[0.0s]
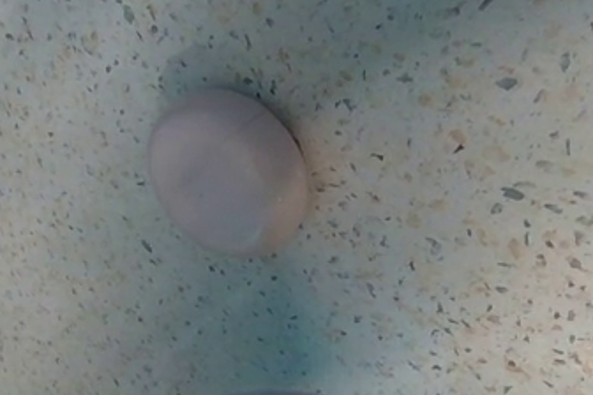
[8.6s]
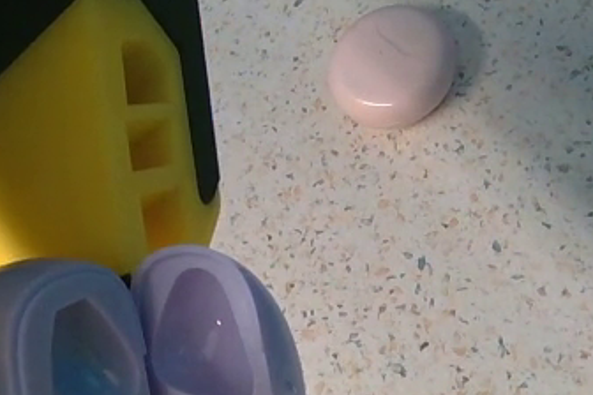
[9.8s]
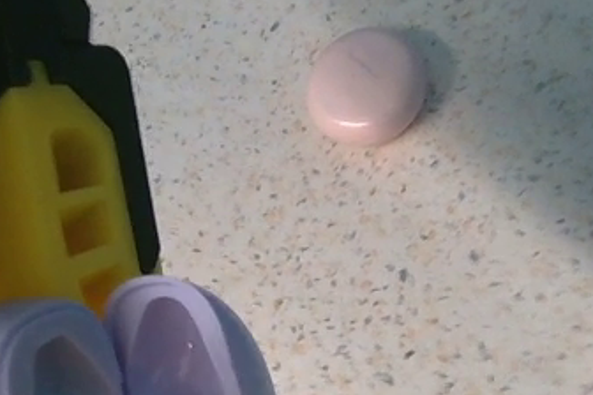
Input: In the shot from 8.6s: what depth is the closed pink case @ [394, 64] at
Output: 25.6 centimeters
